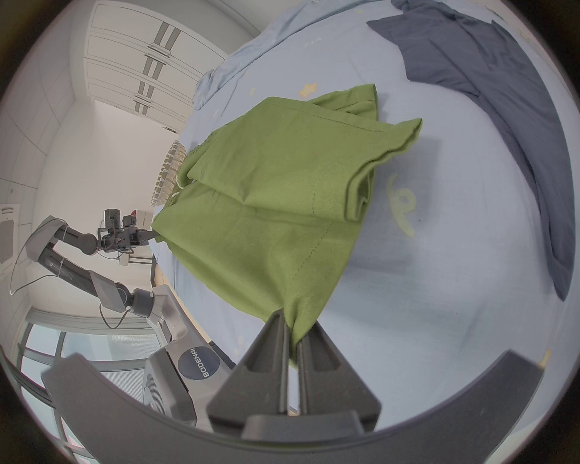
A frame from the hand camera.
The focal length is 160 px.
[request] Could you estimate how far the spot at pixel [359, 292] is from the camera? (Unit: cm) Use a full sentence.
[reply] The spot at pixel [359, 292] has a depth from the camera of 11 cm.
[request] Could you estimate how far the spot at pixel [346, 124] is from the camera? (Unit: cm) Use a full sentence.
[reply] The spot at pixel [346, 124] has a depth from the camera of 12 cm.
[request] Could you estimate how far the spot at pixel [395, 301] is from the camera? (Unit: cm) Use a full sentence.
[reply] The spot at pixel [395, 301] has a depth from the camera of 9 cm.
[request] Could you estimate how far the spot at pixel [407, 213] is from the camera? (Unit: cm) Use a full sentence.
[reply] The spot at pixel [407, 213] has a depth from the camera of 10 cm.
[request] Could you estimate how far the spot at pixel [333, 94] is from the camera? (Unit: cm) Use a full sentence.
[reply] The spot at pixel [333, 94] has a depth from the camera of 14 cm.
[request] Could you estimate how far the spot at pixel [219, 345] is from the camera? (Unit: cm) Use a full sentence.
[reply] The spot at pixel [219, 345] has a depth from the camera of 20 cm.
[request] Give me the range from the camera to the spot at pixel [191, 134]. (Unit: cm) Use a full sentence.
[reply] The distance from the camera to the spot at pixel [191, 134] is 63 cm.
